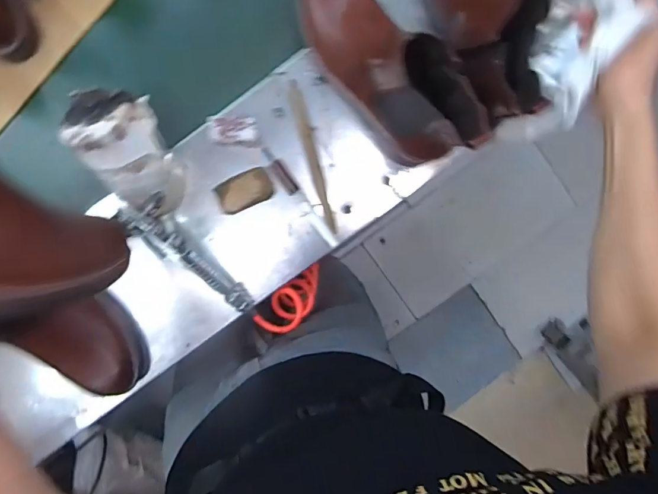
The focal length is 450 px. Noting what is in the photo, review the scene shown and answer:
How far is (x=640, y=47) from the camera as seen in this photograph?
17.08 inches

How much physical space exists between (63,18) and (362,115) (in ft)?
1.36

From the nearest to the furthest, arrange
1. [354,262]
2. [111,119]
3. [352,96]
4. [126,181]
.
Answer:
[111,119] < [126,181] < [352,96] < [354,262]

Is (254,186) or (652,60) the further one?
(254,186)

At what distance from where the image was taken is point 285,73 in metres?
0.57

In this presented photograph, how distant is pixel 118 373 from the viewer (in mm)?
551

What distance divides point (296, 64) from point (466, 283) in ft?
3.43

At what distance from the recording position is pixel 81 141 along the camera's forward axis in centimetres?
43.4

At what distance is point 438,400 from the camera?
1.765 feet

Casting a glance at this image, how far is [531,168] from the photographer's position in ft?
4.50

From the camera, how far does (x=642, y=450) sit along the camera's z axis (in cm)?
24.9

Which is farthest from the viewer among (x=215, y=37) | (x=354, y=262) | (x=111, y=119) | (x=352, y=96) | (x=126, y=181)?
(x=354, y=262)

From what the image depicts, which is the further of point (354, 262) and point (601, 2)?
point (354, 262)

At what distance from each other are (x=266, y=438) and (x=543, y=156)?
1.23 m

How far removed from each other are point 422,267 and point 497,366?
40.2cm

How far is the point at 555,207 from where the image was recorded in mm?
1358

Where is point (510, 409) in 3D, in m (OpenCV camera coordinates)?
(0.578, 0.519, 1.460)

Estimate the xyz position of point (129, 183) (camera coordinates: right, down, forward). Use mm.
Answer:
(-224, -71, 488)

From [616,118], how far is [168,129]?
0.71m

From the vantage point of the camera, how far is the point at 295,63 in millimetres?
567

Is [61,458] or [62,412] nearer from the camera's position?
[62,412]

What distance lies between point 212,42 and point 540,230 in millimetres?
1116

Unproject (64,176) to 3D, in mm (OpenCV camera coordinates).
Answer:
(-401, -107, 655)
